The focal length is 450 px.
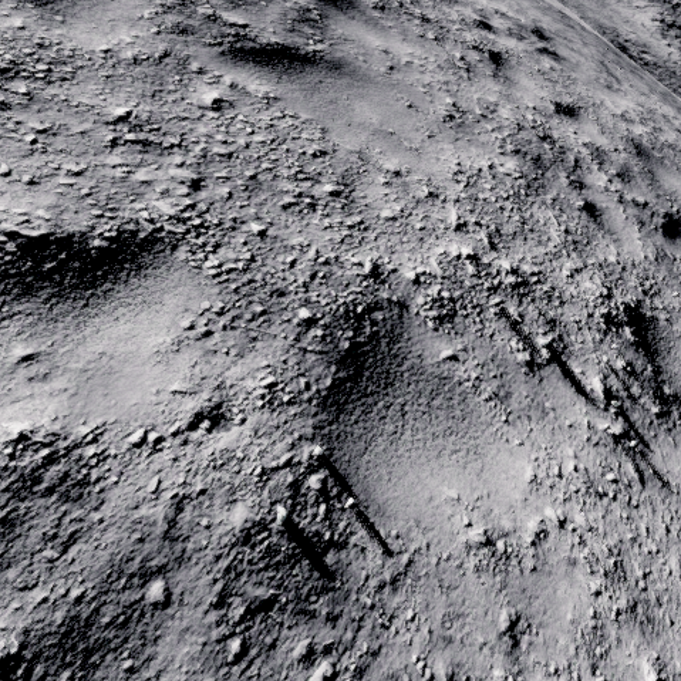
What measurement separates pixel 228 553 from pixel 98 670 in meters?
0.38

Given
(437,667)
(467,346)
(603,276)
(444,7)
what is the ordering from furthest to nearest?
(444,7)
(603,276)
(467,346)
(437,667)

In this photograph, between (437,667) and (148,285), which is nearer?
(437,667)

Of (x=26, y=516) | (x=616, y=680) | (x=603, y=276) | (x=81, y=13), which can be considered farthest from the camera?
(x=603, y=276)

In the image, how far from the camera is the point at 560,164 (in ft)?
14.1

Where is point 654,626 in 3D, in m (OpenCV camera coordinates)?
(1.20, 1.10, 1.76)

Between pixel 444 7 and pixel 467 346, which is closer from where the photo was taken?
pixel 467 346

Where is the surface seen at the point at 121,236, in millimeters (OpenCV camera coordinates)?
(-865, -409, 1783)

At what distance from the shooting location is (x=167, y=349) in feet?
5.21

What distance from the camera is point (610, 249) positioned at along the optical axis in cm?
363

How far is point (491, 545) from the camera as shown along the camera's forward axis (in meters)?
1.67

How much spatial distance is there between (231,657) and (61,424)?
0.79m

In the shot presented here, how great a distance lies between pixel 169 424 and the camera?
56.7 inches

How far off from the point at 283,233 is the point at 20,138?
114 centimetres

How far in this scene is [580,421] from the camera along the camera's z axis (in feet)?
7.44

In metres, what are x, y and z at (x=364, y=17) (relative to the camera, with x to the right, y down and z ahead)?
(0.23, -3.11, 4.40)

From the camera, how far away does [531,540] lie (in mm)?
1748

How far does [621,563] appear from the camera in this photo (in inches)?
73.4

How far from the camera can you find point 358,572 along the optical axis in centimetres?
142

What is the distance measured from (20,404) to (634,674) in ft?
7.27

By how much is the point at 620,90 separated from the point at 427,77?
244 inches

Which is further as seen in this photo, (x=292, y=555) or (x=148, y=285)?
(x=148, y=285)

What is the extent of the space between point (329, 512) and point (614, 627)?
1.17 metres
